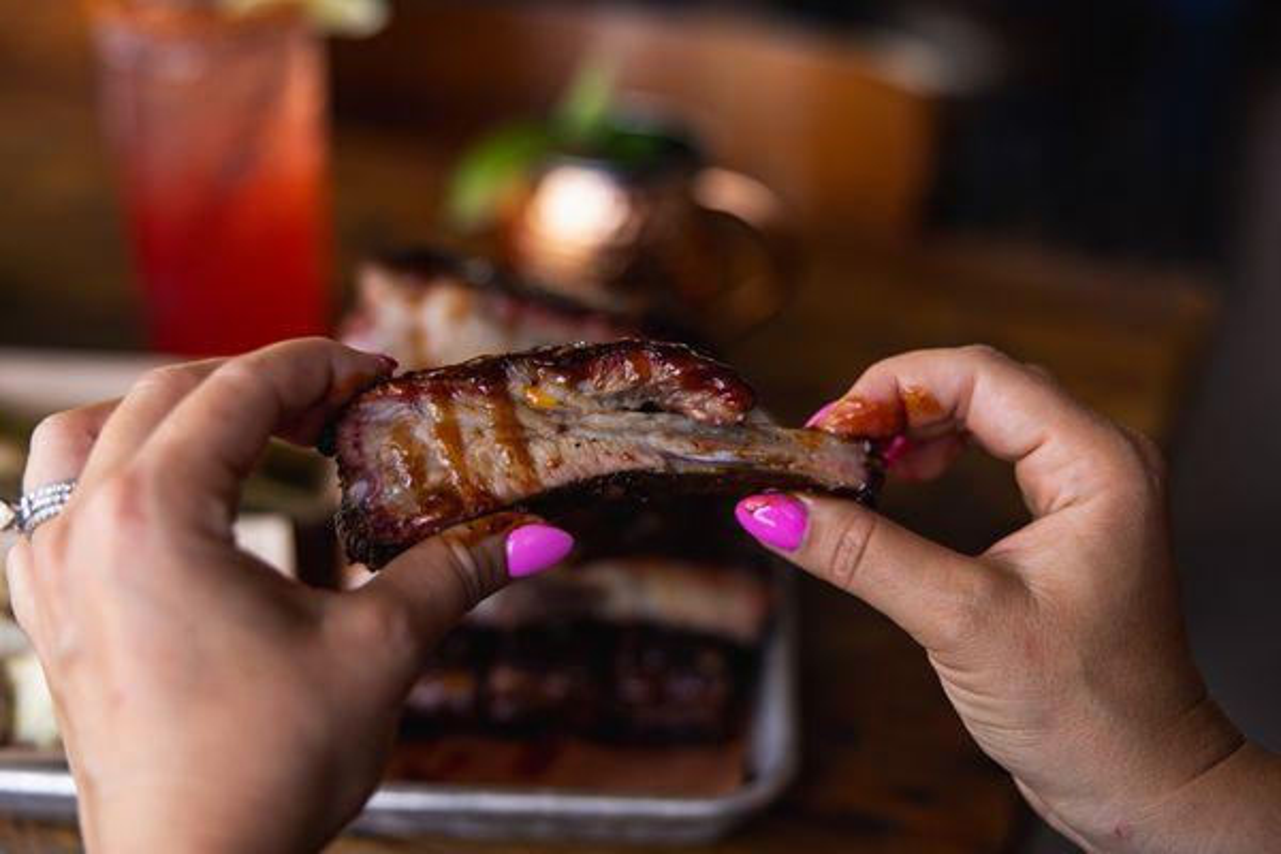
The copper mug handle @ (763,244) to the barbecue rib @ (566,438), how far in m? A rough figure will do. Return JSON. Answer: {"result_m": 0.50}
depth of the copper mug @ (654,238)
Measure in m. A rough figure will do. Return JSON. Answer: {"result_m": 0.91}
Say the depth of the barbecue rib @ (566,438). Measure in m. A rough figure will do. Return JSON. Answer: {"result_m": 0.53}
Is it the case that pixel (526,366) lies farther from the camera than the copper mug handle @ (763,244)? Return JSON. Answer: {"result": false}
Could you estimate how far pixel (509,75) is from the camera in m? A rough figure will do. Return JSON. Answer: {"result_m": 1.26}
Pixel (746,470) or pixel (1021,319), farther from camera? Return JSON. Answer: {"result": "pixel (1021,319)"}
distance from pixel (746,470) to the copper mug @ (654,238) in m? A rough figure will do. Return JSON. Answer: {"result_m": 0.40}
